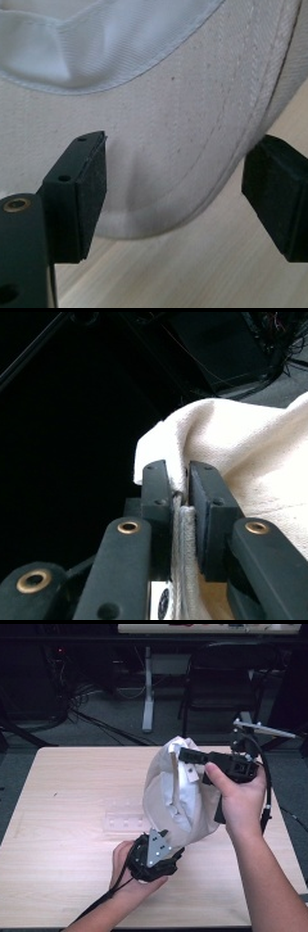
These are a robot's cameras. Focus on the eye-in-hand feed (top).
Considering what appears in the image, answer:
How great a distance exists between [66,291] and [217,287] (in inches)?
3.98

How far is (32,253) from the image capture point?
56 mm

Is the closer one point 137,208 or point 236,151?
point 236,151

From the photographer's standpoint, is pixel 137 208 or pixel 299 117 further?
pixel 299 117

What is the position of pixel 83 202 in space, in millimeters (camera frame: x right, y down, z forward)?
(-20, 13, 81)

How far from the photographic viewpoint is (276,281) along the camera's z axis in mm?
177

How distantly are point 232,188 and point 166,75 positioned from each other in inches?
5.12

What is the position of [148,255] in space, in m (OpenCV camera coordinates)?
(-0.004, 0.071, 0.202)

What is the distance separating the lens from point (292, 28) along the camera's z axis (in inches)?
2.85

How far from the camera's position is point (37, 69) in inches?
6.71

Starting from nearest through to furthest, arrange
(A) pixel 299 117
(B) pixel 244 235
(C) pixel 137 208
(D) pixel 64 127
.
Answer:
(C) pixel 137 208 < (D) pixel 64 127 < (B) pixel 244 235 < (A) pixel 299 117

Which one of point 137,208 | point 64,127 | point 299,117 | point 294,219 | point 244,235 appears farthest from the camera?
point 299,117

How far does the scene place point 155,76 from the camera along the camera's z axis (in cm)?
13.5

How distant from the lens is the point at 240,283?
0.590ft

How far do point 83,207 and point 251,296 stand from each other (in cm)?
14.1

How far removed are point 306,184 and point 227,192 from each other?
6.09 inches

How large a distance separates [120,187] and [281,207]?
0.280ft

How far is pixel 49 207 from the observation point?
7.9 cm

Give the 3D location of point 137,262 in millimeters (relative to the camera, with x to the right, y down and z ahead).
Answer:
(-11, 75, 201)

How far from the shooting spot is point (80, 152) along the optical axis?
3.78 inches

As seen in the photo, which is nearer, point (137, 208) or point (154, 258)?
point (137, 208)

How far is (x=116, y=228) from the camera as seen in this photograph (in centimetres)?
15.1

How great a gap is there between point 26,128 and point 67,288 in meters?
0.110
